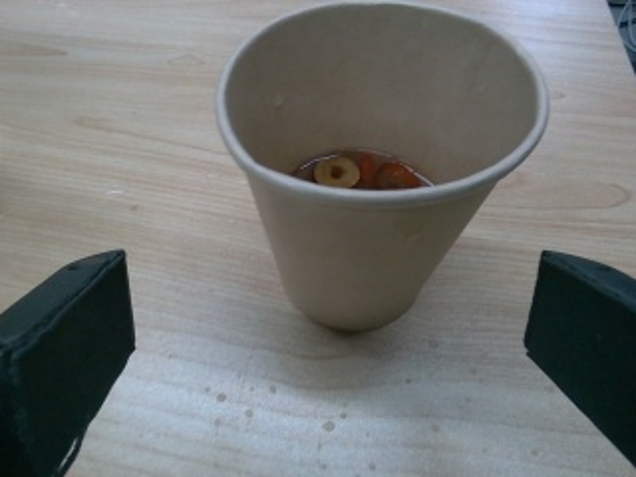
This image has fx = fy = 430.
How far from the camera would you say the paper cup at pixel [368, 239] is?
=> approximately 3.7 inches
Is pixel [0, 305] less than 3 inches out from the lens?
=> no
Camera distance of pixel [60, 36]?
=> approximately 9.9 inches
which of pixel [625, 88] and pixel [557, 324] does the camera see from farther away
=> pixel [625, 88]
